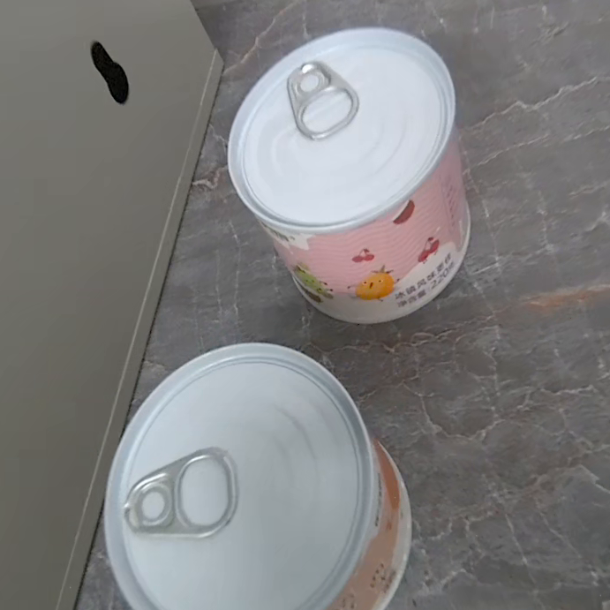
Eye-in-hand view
The estimated width of the pink tin @ (351, 176) is 3 inches.
The camera sees the orange tin @ (244, 498) at a depth of 6 inches.
In the real scene, the pink tin @ (351, 176) and the orange tin @ (244, 498) are separated by 4 inches, point to point.
In camera coordinates, the pink tin @ (351, 176) has a depth of 7 inches.
